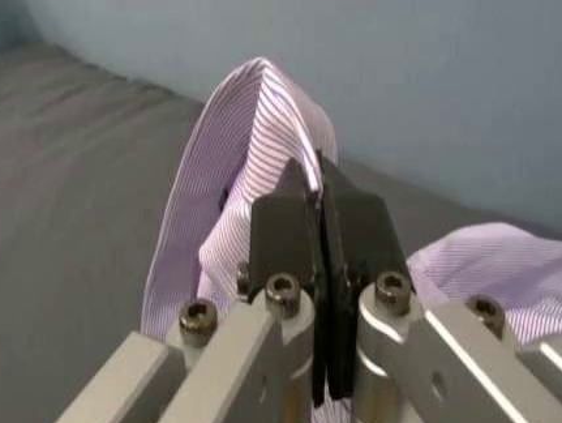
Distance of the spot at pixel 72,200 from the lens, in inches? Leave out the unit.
26.7
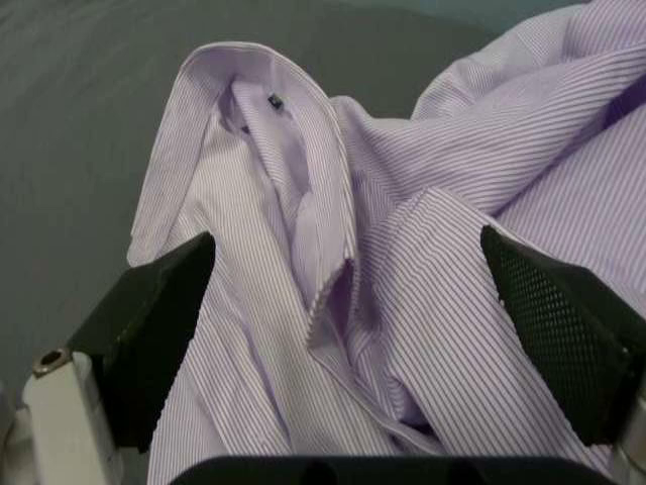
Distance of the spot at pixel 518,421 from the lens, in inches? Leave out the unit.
4.8
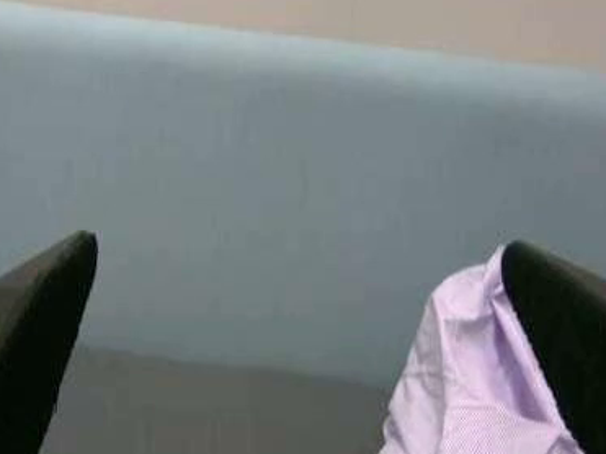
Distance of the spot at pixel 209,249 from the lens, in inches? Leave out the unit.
30.9
